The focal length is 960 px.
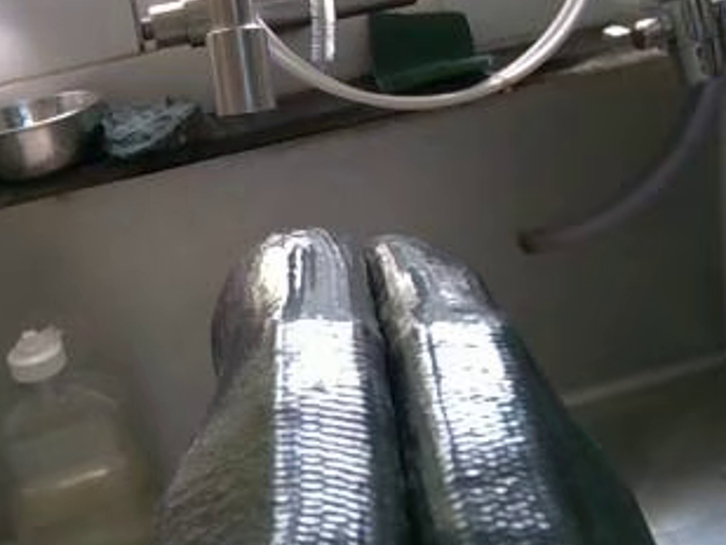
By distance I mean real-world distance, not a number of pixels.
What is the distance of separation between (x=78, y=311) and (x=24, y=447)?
9.5 cm

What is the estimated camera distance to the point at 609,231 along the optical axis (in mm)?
610

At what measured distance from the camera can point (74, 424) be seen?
19.37 inches

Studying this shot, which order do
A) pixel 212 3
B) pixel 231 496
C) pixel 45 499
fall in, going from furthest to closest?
1. pixel 45 499
2. pixel 212 3
3. pixel 231 496

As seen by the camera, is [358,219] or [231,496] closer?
[231,496]

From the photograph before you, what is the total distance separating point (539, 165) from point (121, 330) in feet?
0.899

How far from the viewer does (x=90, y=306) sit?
547 mm

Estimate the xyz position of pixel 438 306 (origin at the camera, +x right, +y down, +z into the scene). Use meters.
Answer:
(0.006, 0.003, 0.078)

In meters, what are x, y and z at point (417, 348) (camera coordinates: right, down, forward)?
(0.004, 0.006, 0.073)

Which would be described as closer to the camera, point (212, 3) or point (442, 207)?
point (212, 3)

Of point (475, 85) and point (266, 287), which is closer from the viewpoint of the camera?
point (266, 287)

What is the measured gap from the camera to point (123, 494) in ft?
1.702

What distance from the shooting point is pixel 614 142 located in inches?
23.08

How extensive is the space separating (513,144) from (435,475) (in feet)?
1.717

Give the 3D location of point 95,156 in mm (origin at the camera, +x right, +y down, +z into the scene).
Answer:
(-154, -67, 524)

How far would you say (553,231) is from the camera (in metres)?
0.599

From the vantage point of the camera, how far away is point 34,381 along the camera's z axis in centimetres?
47.3

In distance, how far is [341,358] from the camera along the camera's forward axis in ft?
0.230

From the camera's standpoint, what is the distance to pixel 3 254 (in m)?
0.522

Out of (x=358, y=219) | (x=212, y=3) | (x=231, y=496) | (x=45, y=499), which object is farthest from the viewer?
(x=358, y=219)

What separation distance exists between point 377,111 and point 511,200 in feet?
0.358

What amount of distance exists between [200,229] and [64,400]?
0.127m
